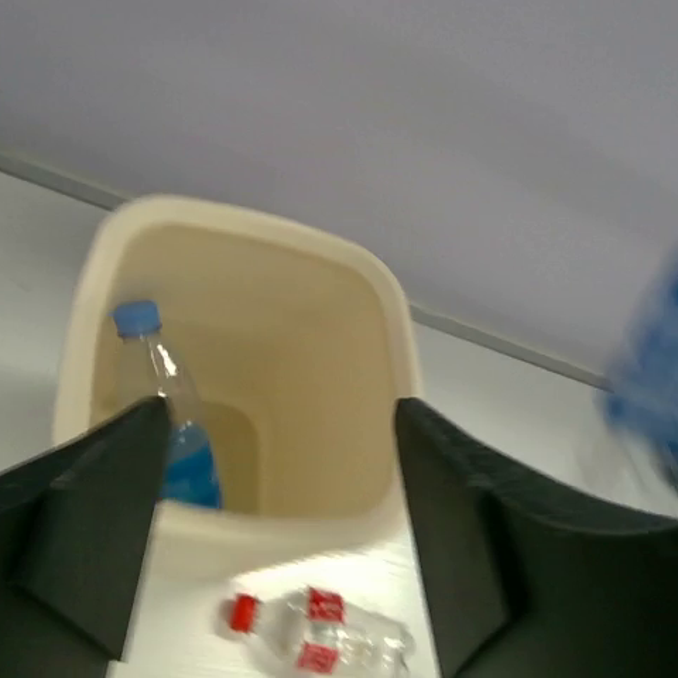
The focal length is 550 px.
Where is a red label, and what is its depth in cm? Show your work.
Pixel: (324, 606)
Edges: (308, 603), (343, 607)
Size in the image = √((343 − 308)² + (607 − 603)²) = 35 px
Real size ≈ 3.1 cm
Distance from the camera = focal length × real size ÷ size in the image = 550 × 3.1 ÷ 35 = 48.7 cm
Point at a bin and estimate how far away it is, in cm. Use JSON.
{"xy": [287, 318], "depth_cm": 43.9}
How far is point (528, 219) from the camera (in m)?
0.618
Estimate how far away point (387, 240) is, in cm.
67.0
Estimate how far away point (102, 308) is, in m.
0.297
